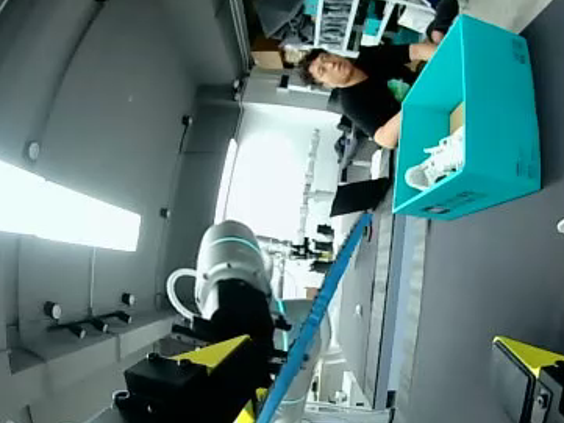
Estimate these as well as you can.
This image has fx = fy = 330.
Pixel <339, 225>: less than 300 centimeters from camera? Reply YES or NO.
YES
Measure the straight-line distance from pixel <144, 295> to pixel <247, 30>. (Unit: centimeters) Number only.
408.6
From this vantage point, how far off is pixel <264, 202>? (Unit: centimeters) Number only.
494.0
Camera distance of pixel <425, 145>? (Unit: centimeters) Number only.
73.7
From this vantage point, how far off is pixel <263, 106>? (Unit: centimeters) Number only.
516.5
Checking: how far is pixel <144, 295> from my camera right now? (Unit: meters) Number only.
4.426
